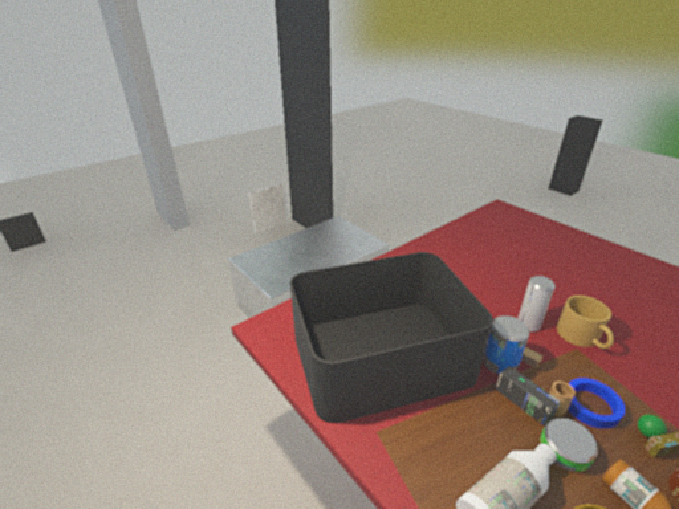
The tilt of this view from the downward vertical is 57 degrees.
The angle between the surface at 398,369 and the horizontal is 90 degrees.
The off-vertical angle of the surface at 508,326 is 90 degrees.
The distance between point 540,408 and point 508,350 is 11.9 centimetres.
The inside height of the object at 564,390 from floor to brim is 5.3 centimetres.
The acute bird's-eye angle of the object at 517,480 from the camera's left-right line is 35 degrees.
